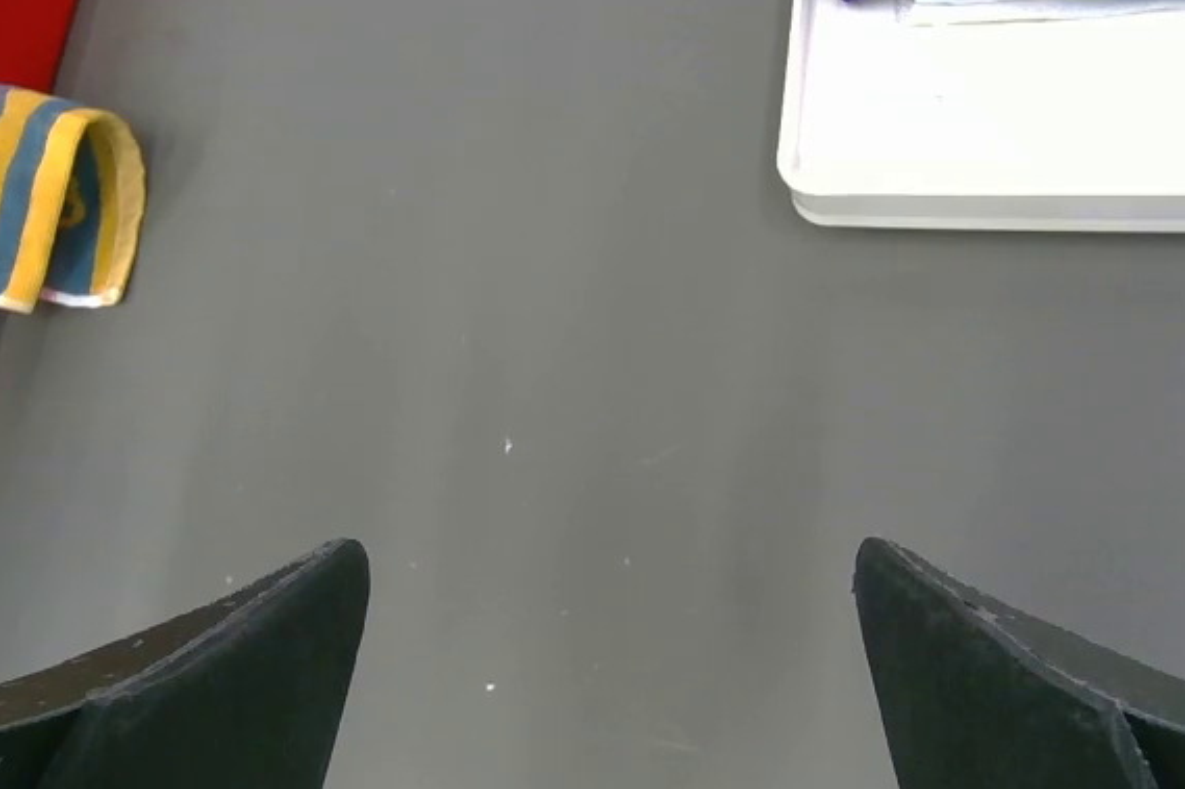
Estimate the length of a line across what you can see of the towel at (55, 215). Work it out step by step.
Real size ≈ 10.9 cm
Opposite edges: (55, 98), (55, 300)
Size in pixels = 300 - 98 = 202 px
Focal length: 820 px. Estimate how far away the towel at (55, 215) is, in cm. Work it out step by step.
Depth = focal length × real size / size in pixels = 820 × 10.9 / 202 = 44.2 cm
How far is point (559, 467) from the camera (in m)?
0.36
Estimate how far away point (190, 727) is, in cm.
8.8
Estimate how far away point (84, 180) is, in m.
0.46
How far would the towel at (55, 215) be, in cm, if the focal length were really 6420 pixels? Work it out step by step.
Depth = focal length × real size / size in pixels = 6420 × 10.9 / 202 = 346.4 cm
